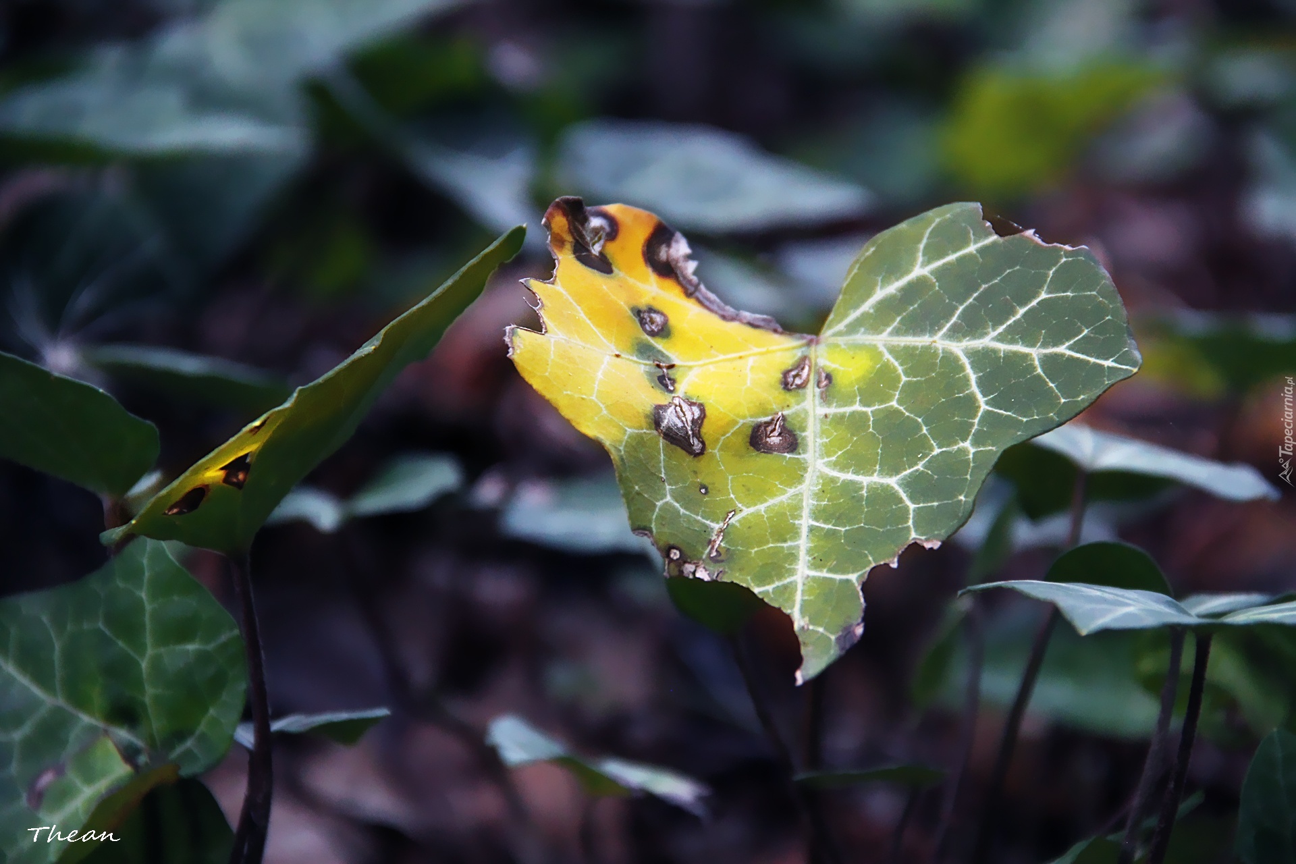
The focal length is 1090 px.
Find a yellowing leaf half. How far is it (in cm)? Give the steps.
Position in the image: (825, 400)
Edge pixels: (550, 400), (1135, 364)
Apparent size = √((1135 − 550)² + (400 − 364)²) = 586 px
Actual size ≈ 6.5 cm
Distance = focal length × actual size / apparent size = 1090 × 6.5 / 586 = 12.1 cm
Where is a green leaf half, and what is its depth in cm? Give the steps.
Position in the image: (306, 425)
Edge pixels: (108, 542), (524, 231)
Apparent size = √((524 − 108)² + (542 − 231)²) = 519 px
Actual size ≈ 5.9 cm
Distance = focal length × actual size / apparent size = 1090 × 5.9 / 519 = 12.4 cm
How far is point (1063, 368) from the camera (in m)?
0.117
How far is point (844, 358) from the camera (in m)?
0.128
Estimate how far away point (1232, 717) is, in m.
0.155
